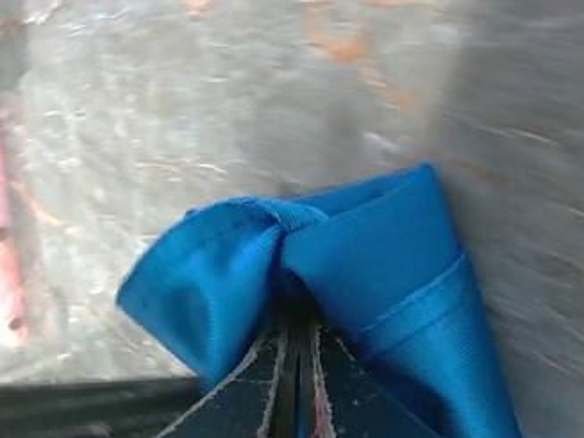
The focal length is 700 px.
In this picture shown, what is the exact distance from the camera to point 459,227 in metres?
0.126

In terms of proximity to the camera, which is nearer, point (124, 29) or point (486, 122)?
point (486, 122)

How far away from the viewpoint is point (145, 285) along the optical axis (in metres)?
0.139

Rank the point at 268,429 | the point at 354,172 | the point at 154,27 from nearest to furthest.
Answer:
the point at 268,429 < the point at 354,172 < the point at 154,27

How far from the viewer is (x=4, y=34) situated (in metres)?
0.260

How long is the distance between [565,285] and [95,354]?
0.207 m

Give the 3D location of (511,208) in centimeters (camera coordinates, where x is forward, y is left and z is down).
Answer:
(11.7, -3.7, -0.2)

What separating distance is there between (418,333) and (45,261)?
8.13 inches

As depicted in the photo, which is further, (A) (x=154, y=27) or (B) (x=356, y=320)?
(A) (x=154, y=27)

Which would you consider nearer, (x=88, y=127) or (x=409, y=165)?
(x=409, y=165)

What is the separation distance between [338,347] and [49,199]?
7.17 inches

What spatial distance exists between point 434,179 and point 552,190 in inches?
0.87

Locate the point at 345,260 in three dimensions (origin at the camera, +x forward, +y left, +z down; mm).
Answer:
(125, -10, 7)

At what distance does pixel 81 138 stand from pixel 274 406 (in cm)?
16.1

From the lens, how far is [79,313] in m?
0.275

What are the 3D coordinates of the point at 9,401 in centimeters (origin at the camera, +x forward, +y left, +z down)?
(11.1, 4.5, 2.9)

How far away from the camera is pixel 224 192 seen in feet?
0.588

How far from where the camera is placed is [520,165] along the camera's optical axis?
4.48 inches

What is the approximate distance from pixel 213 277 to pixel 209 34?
63 millimetres

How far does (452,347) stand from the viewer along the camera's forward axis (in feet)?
0.403

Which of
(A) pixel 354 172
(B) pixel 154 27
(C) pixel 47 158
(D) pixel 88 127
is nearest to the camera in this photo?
(A) pixel 354 172

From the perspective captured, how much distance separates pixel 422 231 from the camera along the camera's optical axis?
0.124 meters

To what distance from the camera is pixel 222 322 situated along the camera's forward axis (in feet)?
0.430
